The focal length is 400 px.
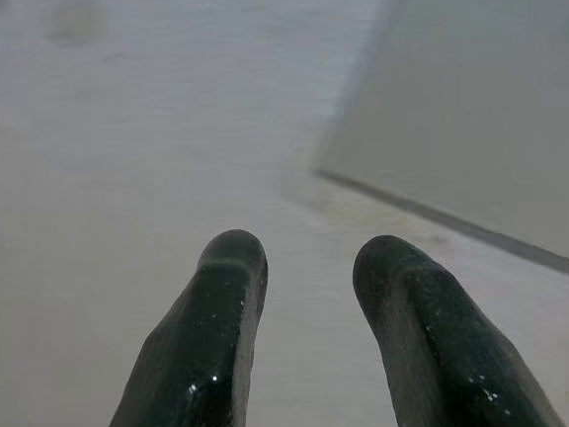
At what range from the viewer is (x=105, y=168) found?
0.240 metres

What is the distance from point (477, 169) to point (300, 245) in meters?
0.113

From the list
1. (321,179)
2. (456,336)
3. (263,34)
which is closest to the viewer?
(456,336)

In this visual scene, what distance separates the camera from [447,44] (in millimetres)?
196

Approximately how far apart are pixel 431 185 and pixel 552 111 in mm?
70

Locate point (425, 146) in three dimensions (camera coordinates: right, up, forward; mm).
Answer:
(77, 37, 221)

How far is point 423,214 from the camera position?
9.52 inches

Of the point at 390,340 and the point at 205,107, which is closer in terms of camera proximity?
the point at 390,340

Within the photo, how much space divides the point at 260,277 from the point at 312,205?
0.159 m

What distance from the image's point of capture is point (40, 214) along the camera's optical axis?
25.6 centimetres

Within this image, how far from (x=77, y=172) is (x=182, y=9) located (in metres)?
0.115

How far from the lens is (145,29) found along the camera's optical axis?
0.202 metres

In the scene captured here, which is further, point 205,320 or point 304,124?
point 304,124

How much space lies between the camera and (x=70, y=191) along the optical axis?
0.811 ft

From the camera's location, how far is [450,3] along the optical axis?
0.616 ft

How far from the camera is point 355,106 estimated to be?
0.214 metres

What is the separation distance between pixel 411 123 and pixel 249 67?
91 mm

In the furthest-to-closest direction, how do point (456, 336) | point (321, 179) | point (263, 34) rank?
point (321, 179)
point (263, 34)
point (456, 336)

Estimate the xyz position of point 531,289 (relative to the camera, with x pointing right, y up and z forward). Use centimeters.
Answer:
(16.2, -5.0, 26.2)

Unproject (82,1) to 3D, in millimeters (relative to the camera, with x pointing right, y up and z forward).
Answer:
(-99, 104, 197)

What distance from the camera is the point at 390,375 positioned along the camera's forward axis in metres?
0.081

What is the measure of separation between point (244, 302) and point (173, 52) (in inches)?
6.93

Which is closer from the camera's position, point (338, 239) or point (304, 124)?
point (304, 124)
